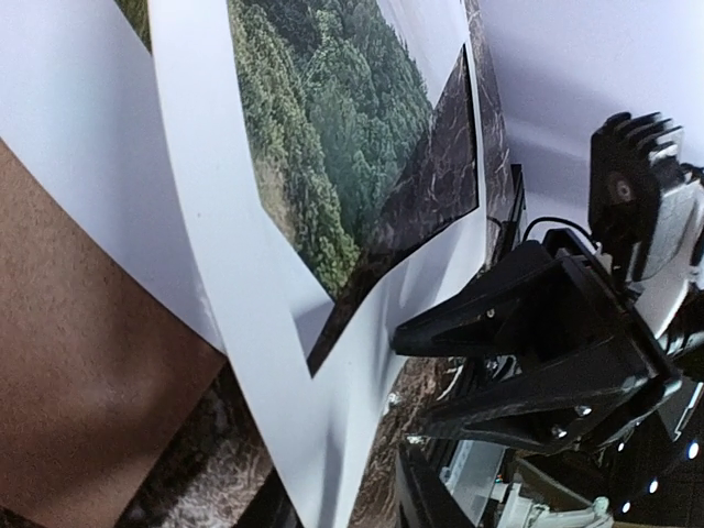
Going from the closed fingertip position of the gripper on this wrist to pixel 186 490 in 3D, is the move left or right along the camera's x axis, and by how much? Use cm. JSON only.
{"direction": "left", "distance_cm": 4.6}

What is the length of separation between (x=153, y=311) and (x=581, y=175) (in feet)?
1.854

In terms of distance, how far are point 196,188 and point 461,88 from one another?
23.6 centimetres

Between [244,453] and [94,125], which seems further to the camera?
[244,453]

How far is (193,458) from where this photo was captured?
0.290 feet

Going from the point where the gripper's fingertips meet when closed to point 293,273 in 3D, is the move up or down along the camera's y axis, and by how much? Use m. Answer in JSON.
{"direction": "up", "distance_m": 0.052}

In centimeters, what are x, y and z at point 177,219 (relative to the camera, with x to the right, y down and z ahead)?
(-3.7, -1.0, 7.9)

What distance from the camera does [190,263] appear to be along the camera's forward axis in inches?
3.27

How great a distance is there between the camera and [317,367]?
0.120 meters

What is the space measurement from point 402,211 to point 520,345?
0.306 feet

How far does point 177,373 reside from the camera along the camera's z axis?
0.270 ft

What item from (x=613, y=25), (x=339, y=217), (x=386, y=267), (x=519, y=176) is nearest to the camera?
(x=339, y=217)

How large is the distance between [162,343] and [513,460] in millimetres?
793

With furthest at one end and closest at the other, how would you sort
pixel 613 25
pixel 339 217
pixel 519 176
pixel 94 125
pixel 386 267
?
pixel 519 176 > pixel 613 25 > pixel 386 267 > pixel 339 217 > pixel 94 125

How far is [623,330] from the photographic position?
121 millimetres

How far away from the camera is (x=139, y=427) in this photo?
0.240ft

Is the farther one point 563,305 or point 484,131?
point 484,131

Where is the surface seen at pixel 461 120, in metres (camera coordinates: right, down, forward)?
(0.086, -0.105, 0.251)

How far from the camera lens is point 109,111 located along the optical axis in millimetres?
62

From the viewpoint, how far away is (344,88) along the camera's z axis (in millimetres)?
126

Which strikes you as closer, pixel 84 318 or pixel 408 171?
pixel 84 318

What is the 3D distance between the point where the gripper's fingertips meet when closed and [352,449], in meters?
0.055

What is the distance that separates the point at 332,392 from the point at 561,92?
0.458 meters

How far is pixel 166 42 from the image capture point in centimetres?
6.7

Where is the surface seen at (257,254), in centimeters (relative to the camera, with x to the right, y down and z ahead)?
(-2.2, -0.3, 9.9)

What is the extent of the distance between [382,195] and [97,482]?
13.9 cm

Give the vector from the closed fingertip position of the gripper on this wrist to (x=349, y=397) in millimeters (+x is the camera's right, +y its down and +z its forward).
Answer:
(0, -4, 46)
